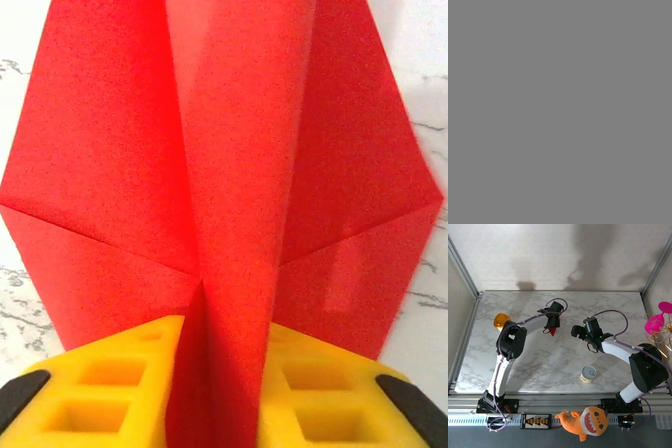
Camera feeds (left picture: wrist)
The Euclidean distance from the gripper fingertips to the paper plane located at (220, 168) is 5.4 cm.
